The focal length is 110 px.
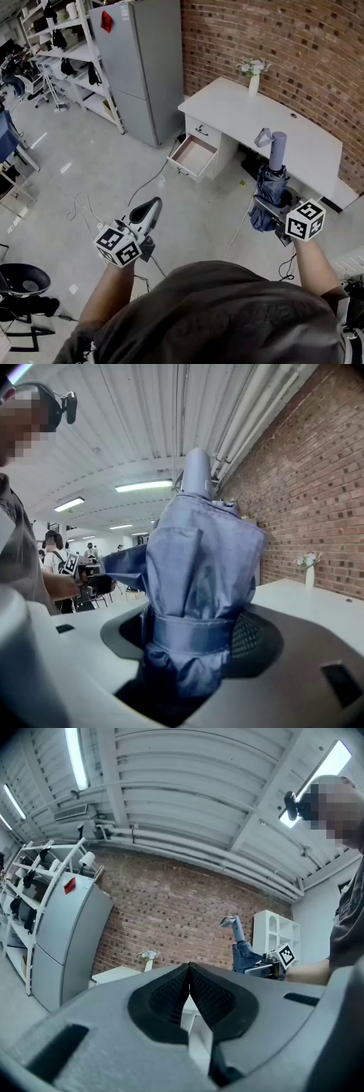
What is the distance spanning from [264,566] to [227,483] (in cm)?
179.9

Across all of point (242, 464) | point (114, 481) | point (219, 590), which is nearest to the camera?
point (219, 590)

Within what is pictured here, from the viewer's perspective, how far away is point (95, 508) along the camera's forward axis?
323.2 centimetres

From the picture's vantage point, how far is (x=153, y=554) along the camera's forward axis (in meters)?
0.070

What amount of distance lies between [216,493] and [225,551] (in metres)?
2.980

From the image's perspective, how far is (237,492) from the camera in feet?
5.519

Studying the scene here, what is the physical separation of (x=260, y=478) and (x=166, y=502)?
125.81 inches

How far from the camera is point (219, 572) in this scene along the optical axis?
0.217ft

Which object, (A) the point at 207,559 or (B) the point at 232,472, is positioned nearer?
(A) the point at 207,559

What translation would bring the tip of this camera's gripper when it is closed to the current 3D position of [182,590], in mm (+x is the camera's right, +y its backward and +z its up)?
(-1, 44, 26)

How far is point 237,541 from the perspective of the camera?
6.4 cm

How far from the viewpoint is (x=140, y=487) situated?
2.020m

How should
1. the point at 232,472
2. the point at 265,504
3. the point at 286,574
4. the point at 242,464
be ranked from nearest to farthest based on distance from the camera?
1. the point at 286,574
2. the point at 265,504
3. the point at 242,464
4. the point at 232,472

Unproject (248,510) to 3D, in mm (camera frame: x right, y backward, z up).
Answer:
(1030, -1449, 566)

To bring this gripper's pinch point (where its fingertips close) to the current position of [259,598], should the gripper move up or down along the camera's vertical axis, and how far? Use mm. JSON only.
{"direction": "down", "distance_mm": 358}

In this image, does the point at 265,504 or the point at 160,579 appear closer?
the point at 160,579

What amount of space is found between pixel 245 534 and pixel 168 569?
0.055 metres

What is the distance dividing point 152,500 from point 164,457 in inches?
79.37

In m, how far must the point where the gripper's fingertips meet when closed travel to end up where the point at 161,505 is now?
4.170

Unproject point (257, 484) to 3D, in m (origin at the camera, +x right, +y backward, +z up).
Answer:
(1.013, -1.136, 0.843)

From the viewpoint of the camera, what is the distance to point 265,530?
3.763 ft

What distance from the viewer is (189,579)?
0.209ft

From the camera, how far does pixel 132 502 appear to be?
349.3 cm

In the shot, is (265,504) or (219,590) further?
(265,504)

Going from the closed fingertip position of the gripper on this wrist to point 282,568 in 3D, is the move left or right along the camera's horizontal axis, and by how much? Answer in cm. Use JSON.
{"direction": "right", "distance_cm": 112.4}

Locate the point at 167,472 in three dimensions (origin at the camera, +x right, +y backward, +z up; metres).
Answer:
(-0.347, -2.140, 1.655)
